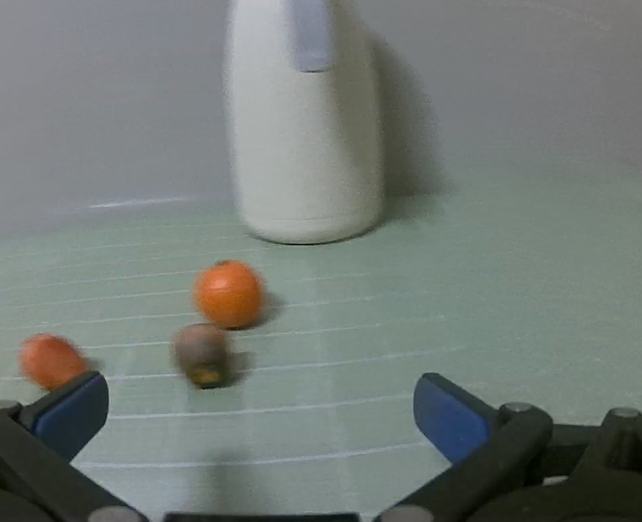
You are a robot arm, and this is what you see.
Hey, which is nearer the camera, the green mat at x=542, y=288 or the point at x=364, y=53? The green mat at x=542, y=288.
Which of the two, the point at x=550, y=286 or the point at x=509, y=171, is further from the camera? The point at x=509, y=171.
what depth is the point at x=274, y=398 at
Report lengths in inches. 9.1 inches.
